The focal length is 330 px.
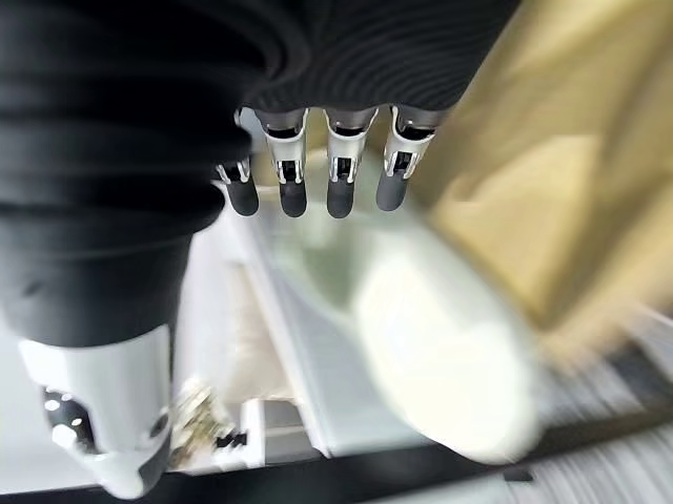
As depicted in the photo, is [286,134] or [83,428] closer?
[83,428]

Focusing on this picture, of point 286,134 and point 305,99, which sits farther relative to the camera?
point 286,134

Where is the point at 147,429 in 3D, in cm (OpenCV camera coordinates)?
(-3.8, 3.6, 7.3)

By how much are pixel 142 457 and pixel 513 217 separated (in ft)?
0.635

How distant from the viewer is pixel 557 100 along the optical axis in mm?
165

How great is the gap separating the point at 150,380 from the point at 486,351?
5.53 inches

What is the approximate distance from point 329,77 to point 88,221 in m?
0.050

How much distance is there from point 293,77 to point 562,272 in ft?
0.594

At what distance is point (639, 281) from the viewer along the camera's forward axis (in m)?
0.159

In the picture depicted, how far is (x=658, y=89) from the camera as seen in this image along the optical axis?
0.492ft

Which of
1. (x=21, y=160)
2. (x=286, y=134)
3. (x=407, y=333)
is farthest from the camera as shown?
(x=407, y=333)

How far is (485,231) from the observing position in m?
0.191

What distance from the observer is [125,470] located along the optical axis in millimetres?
74

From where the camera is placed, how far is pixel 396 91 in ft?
0.240

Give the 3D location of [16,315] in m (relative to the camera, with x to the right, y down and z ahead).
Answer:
(-0.050, 0.008, 0.054)

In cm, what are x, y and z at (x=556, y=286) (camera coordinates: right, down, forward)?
(12.8, 1.0, 18.0)

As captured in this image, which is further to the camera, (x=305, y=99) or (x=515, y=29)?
(x=515, y=29)

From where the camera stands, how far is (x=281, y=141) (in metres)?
0.128

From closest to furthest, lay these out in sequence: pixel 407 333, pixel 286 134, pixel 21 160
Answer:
pixel 21 160 < pixel 286 134 < pixel 407 333

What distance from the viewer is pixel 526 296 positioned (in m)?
0.187

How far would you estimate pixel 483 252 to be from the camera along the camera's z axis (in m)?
0.194

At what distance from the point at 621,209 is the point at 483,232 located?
0.064 meters

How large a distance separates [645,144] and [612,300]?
0.077 meters
